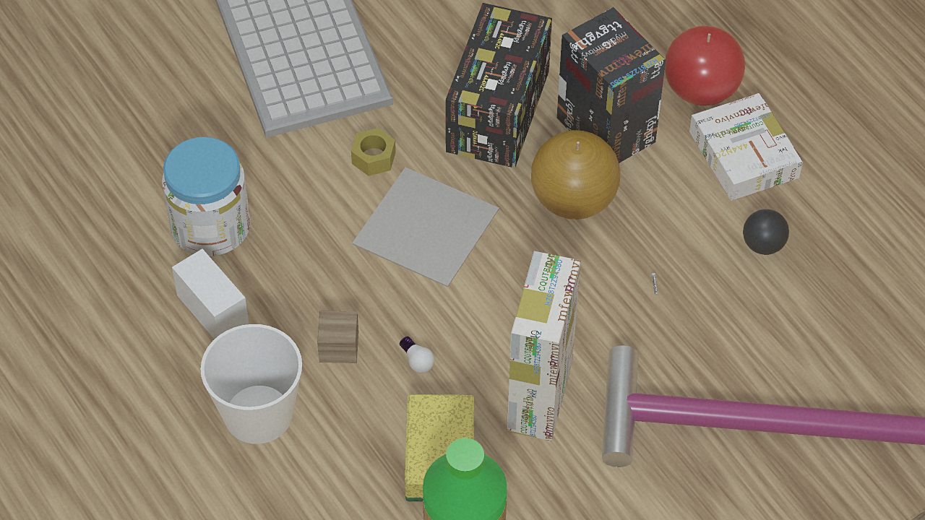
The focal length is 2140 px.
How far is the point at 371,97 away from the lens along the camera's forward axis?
2102 millimetres

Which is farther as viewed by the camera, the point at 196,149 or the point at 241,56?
the point at 241,56

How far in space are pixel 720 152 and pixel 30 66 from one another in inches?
27.17

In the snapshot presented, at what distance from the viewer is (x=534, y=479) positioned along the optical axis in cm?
187.4

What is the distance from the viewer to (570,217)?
6.584 ft

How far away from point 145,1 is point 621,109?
20.62 inches

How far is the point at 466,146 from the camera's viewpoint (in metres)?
2.063

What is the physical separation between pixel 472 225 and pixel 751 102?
11.88 inches

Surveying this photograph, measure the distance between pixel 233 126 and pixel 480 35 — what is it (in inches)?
10.19

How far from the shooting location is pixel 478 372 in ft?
6.354

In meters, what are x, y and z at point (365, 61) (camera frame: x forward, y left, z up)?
(2.125, 0.096, 0.197)

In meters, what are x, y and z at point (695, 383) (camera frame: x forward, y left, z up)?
(1.931, -0.210, -0.111)

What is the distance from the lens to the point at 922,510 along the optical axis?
73.17 inches

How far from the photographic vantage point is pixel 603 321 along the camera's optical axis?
1.969m

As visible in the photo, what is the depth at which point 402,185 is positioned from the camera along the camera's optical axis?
2.055 metres

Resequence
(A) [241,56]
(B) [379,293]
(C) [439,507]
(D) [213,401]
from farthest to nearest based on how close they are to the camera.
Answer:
(A) [241,56], (B) [379,293], (D) [213,401], (C) [439,507]

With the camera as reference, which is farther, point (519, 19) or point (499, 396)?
point (519, 19)
